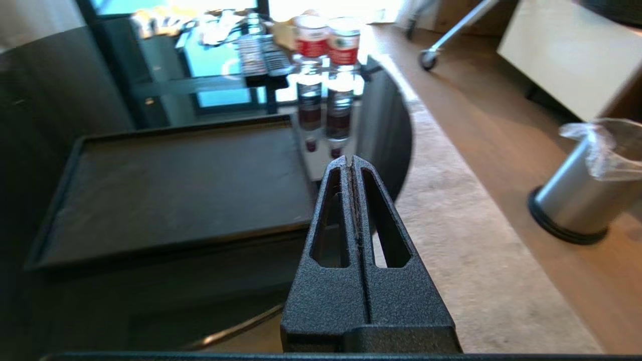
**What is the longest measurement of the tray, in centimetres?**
About 37.1 cm

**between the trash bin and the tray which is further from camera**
The trash bin

